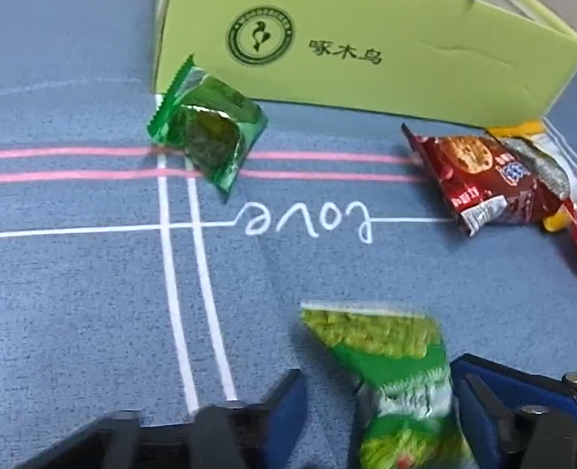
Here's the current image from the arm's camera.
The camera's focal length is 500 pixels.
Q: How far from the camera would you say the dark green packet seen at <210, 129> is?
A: 21.2cm
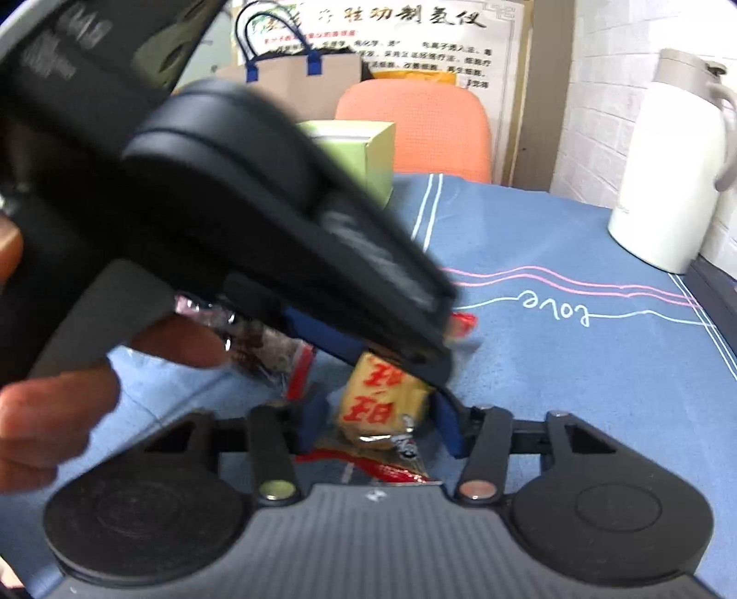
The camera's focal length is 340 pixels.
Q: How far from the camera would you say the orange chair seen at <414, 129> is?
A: 67.2cm
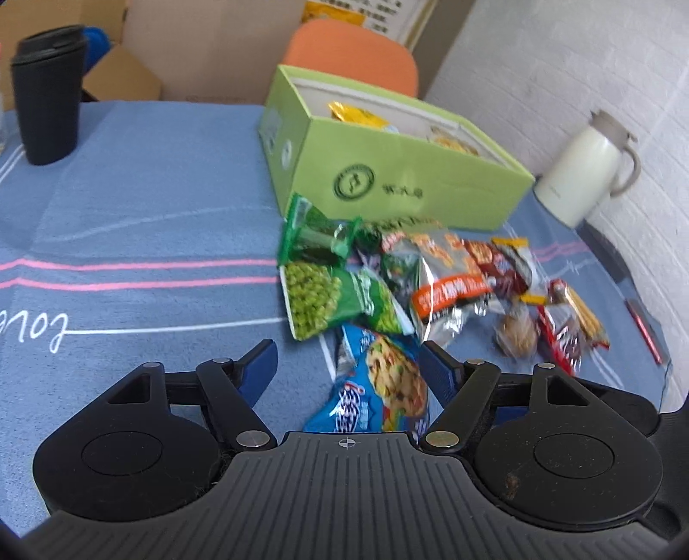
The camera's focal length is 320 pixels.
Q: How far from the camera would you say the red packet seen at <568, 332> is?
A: 24.4cm
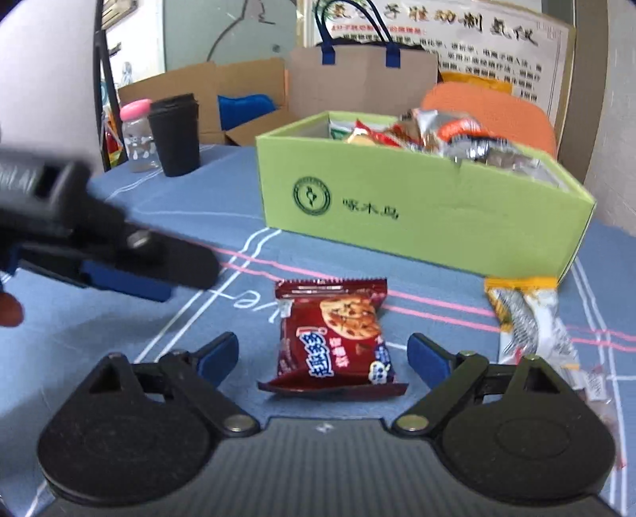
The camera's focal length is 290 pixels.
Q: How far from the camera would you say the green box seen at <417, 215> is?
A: 21.7cm
